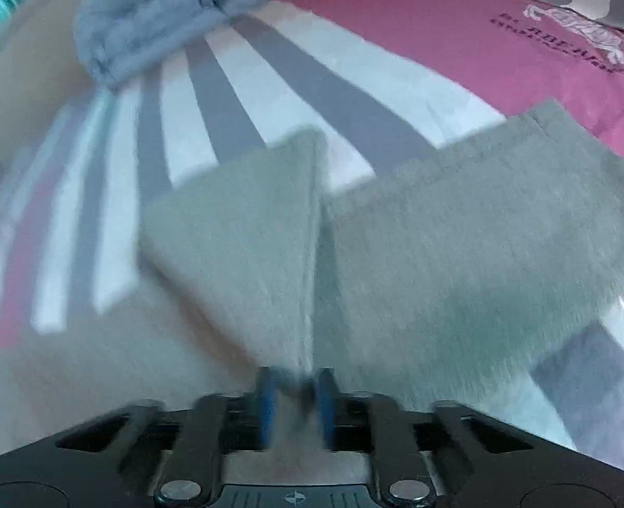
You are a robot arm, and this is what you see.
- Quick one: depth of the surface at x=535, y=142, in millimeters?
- I'd estimate 233 mm.
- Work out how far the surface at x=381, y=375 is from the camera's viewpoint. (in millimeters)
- Looks like 187 mm.
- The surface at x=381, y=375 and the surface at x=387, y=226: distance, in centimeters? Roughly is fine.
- About 10 cm.
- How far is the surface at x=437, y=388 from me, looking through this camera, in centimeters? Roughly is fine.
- About 17 cm from the camera.
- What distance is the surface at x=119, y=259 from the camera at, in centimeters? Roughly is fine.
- 34 cm from the camera.
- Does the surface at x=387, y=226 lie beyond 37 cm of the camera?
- No
